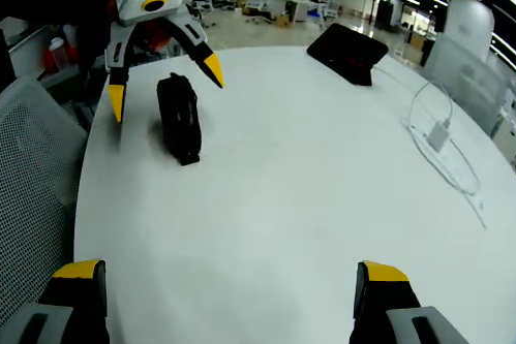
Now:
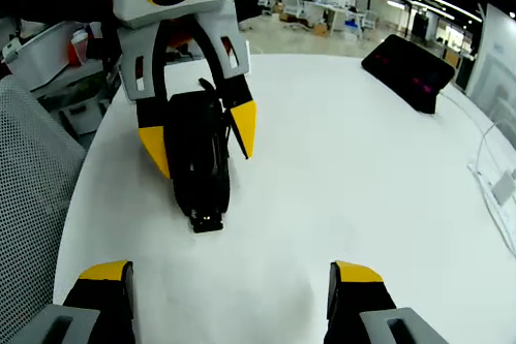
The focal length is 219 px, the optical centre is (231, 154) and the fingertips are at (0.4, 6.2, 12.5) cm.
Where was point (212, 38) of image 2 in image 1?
[180, 26]
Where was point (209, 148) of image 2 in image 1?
[188, 107]
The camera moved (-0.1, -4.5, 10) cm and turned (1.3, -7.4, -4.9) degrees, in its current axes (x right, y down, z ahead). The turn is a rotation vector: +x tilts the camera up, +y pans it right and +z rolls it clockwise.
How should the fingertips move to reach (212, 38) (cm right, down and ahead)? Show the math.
Match in image 1: (180, 26)
Lens distortion: too large to triangulate
Depth ≈ 15.0 cm
Right of the camera ≈ -1.4 cm
Down from the camera ≈ -8.8 cm
Offset = (right, down, depth) − fingertips = (-1.4, -8.8, 15.0) − (0.4, 6.2, 12.5) = (-1.8, -15.0, 2.5) cm
Is that point where the fingertips would close? no
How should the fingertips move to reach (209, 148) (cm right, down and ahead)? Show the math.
Match in image 1: (188, 107)
Lens distortion: small
Without the rotation = (188, 107) rotated by (-1.3, 7.4, 4.9) degrees = (221, 111)
Shift in y = 111 − 148 = -37 px
Pixels from centre = 111 − 154 = -43 px
Depth = (focal length × move down − pixels from centre × move ahead) ÷ shift = (219 × (-4.5) − (-43) × 10) ÷ (-37) = (-985.5 − (-430)) ÷ (-37) = -555.5 ÷ (-37) = 15.0 cm
Right of the camera = (x − centre x) × depth ÷ focal length = (209 − 231) × 15.0 ÷ 219 = -1.5 cm
Down from the camera = (y − centre y) × depth ÷ focal length = (148 − 154) × 15.0 ÷ 219 = -0.4 cm
Offset = (right, down, depth) − fingertips = (-1.5, -0.4, 15.0) − (0.4, 6.2, 12.5) = (-1.9, -6.6, 2.5) cm
Is that point where the fingertips would close? no
